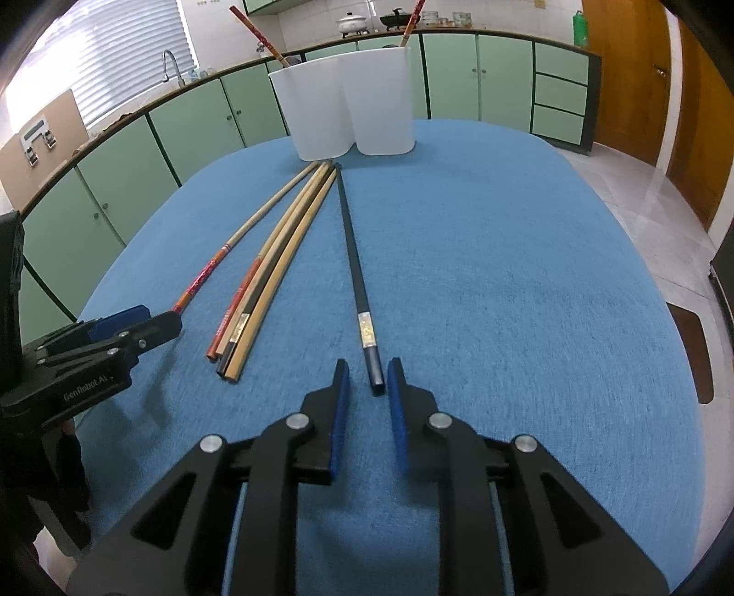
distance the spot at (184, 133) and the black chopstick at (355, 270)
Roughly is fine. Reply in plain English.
Estimated: 150 cm.
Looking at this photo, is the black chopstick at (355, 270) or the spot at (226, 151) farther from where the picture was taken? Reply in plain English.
The spot at (226, 151) is the more distant one.
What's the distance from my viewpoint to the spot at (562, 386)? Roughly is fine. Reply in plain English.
The depth is 11 cm.
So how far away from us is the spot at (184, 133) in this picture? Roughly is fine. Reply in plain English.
Roughly 100 cm.
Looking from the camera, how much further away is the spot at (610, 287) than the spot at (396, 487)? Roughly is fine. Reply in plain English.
4 cm, approximately.
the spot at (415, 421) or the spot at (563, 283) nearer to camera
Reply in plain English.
The spot at (415, 421) sits closer.
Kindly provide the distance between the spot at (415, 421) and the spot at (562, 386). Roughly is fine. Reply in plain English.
About 8 cm.
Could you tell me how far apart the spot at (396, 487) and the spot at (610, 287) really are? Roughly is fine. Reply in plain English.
Close to 17 cm.
